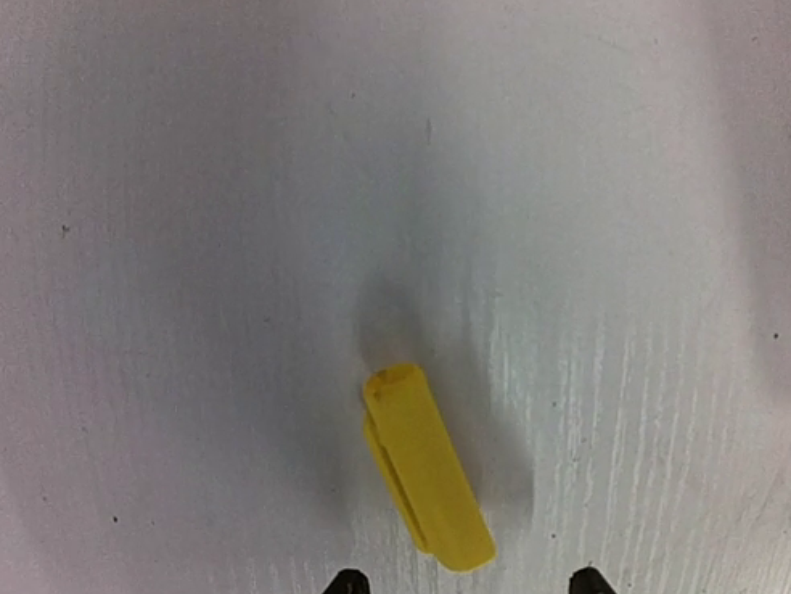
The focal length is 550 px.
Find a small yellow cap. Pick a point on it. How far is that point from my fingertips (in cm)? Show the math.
Where the fingertips would meet: at (476, 589), depth ~ 9.4 cm
Small yellow cap: at (404, 430), depth ~ 9.6 cm
Ahead = object depth - fingertip depth = 9.6 - 9.4 = 0.2 cm
Right of the fingertips ~ -1.3 cm
Down from the fingertips ~ -3.1 cm
Total distance = sqrt(ahead**2 + right**2 + down**2) = sqrt(0.2**2 + (-1.3)**2 + (-3.1)**2) = 3.4 cm
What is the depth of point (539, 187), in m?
0.10
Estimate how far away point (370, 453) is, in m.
0.10
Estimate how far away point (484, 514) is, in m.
0.11
